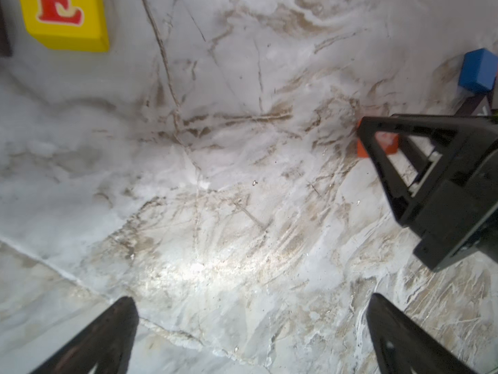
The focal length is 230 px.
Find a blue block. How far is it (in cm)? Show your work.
Position in the image: (478, 68)
Endpoints: (462, 66), (495, 74)
Span in the image = √((495 − 462)² + (74 − 66)²) = 34 px
Physical span ≈ 3.2 cm
Depth = focal length × physical span / span in the image = 230 × 3.2 / 34 = 21.6 cm
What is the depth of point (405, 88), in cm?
20.8
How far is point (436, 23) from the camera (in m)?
0.210
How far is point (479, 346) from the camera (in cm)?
33.1
